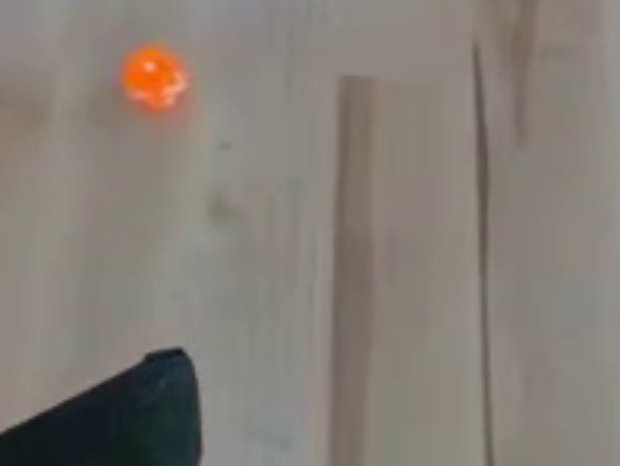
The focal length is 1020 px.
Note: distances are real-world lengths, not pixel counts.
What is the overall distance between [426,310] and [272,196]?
58 millimetres

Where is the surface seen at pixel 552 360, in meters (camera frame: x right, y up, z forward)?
(0.071, -0.037, 0.293)

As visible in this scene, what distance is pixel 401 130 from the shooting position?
32.3cm

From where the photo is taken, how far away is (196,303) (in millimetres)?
307

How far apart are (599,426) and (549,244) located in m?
0.057

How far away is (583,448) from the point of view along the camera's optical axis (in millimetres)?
283

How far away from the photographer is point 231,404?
295mm

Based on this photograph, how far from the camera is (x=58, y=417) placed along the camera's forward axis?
0.306 feet

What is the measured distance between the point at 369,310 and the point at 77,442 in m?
0.218

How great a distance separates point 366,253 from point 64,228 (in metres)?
0.088

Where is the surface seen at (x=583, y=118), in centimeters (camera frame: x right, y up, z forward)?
(8.8, 3.7, 32.1)

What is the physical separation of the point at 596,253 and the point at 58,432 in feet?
0.786

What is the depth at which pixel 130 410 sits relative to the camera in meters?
0.095

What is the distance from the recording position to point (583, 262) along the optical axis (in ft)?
0.995

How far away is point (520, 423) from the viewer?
11.29 inches

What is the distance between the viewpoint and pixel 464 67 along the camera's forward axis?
13.00 inches

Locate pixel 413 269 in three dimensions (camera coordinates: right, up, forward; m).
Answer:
(0.032, -0.011, 0.306)
